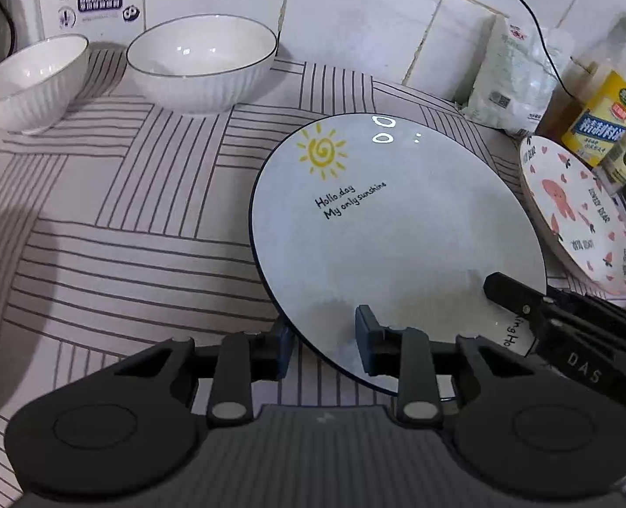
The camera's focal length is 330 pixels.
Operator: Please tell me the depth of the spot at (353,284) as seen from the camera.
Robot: Roughly 18.1 centimeters from the viewpoint.
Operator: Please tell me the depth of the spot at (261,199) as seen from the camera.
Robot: Roughly 16.9 centimeters from the viewpoint.
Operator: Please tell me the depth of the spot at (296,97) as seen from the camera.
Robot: Roughly 27.1 centimeters from the viewpoint.
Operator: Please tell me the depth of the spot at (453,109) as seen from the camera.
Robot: Roughly 33.0 centimeters from the viewpoint.
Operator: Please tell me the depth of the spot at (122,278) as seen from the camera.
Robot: Roughly 16.7 centimeters from the viewpoint.
